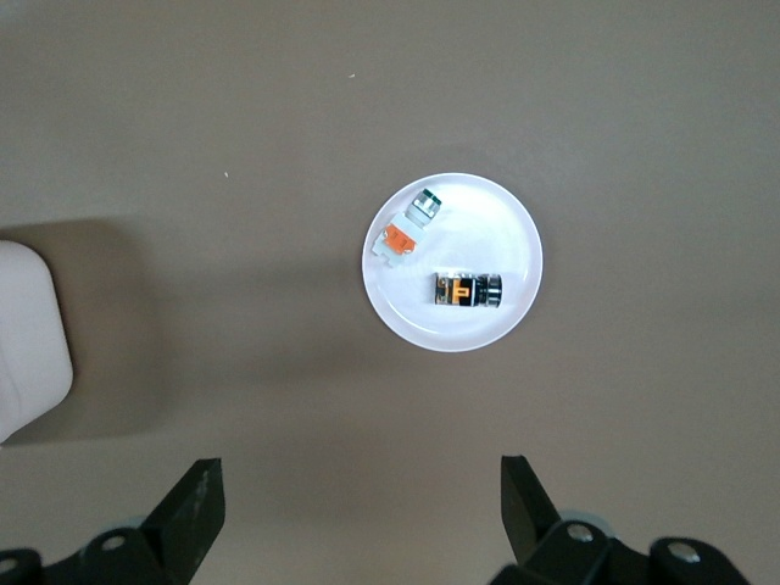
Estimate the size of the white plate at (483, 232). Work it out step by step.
Physical span ≈ 18.5 cm
Opposite edges: (362, 262), (541, 262)
Span in the image = 541 - 362 = 179 px
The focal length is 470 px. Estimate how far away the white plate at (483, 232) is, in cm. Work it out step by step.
Depth = focal length × physical span / span in the image = 470 × 18.5 / 179 = 48.6 cm
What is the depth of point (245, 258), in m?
0.515
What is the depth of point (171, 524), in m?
0.114
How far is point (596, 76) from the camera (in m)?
0.461
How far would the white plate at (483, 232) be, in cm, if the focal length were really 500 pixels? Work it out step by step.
Depth = focal length × physical span / span in the image = 500 × 18.5 / 179 = 51.7 cm
